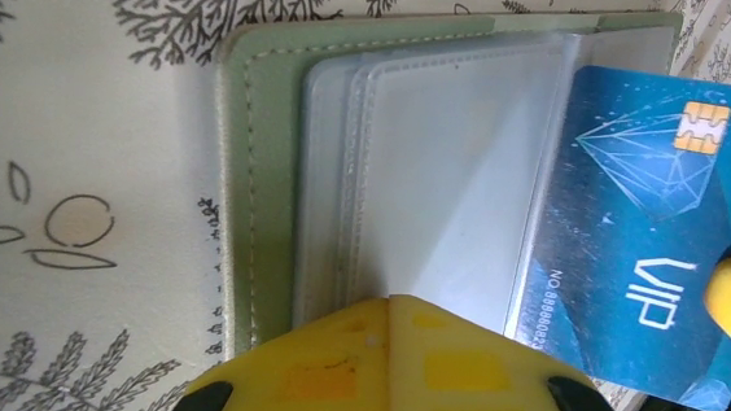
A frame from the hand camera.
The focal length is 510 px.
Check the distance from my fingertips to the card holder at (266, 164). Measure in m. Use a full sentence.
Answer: The card holder at (266, 164) lies roughly 0.041 metres from the fingertips.
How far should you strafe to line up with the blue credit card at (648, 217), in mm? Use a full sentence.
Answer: The left/right displacement of the blue credit card at (648, 217) relative to the tool tip is 61 millimetres to the right.
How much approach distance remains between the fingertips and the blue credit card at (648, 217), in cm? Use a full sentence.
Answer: The approach-axis offset between the TCP and the blue credit card at (648, 217) is 2.8 centimetres.
